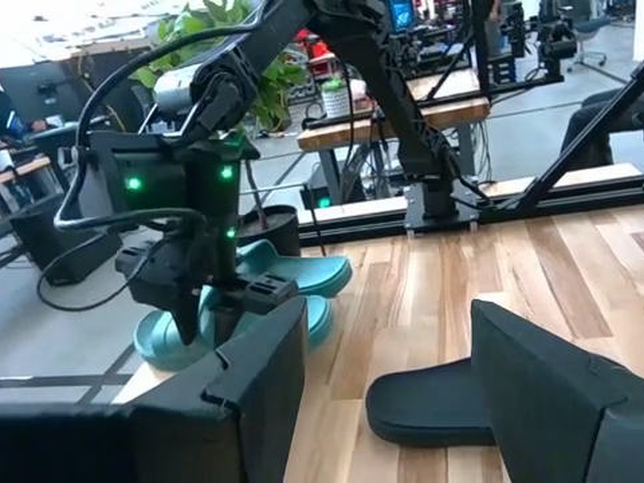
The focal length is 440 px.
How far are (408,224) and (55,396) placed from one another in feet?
7.728

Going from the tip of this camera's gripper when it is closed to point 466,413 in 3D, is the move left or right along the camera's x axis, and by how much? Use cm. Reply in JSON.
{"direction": "right", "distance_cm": 11.4}

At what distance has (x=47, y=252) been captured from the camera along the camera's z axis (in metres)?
3.584

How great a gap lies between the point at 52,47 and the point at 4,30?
1.210 ft

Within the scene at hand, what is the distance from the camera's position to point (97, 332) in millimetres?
2880

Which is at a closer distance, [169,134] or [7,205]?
[169,134]

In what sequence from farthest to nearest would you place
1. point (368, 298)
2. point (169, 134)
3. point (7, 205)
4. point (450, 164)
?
point (7, 205)
point (450, 164)
point (368, 298)
point (169, 134)

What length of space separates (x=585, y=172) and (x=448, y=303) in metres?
0.470

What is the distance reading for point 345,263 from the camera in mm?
589

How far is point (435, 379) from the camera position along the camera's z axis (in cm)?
43.5

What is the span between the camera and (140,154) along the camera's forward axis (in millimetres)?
356

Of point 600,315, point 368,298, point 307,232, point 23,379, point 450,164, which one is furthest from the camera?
point 23,379

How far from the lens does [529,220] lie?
0.740 m

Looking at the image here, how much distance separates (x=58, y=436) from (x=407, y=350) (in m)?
0.520

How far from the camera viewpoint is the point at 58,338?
2.924 metres

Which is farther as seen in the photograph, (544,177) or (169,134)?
(544,177)

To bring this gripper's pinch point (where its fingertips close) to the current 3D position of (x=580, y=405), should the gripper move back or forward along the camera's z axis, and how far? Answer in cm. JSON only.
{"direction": "back", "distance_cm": 5.2}

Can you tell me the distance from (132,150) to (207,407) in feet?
1.105

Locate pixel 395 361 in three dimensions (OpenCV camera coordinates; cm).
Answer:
(8.9, 14.4, 51.6)

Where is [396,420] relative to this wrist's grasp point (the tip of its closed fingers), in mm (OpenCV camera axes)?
(52, 148, 293)

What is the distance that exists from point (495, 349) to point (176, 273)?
1.170 feet

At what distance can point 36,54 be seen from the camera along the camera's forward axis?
4390 mm

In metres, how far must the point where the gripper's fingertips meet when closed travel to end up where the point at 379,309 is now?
0.525

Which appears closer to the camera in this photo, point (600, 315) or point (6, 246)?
point (600, 315)

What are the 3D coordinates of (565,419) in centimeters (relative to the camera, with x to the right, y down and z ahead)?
(3.6, 2.6, 6.0)

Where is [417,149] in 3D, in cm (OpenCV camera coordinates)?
(16.1, -15.3, 71.5)

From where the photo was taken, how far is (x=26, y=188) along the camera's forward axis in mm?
3765
